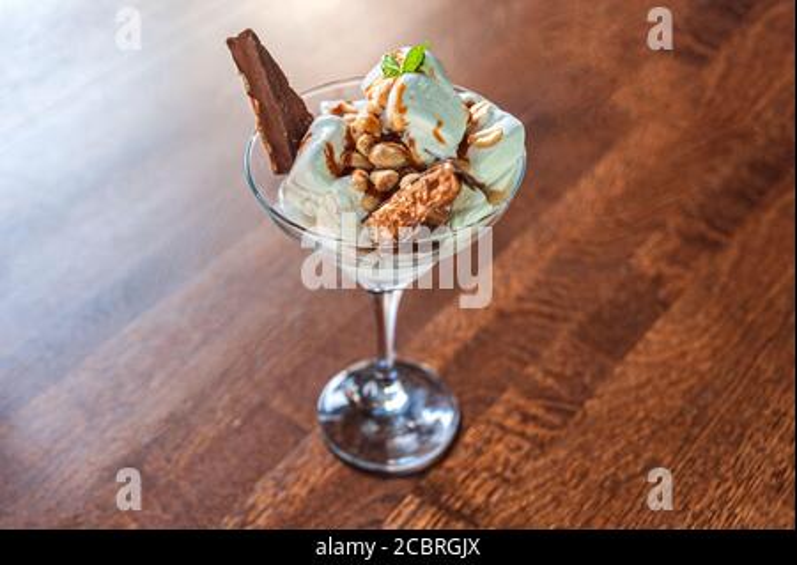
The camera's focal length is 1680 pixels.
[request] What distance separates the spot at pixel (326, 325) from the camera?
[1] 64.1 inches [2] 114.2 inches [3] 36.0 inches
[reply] 3
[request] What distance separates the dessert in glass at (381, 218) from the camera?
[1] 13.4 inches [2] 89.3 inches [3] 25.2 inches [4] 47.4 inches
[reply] 3
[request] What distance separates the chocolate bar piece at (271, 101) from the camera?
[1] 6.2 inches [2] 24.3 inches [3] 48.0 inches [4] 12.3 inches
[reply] 2
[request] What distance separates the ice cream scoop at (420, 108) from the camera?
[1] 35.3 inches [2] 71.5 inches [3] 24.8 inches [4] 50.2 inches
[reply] 3
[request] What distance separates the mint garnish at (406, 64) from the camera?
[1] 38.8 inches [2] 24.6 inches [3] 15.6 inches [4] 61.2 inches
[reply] 2
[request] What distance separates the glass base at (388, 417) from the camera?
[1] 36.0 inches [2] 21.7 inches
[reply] 1
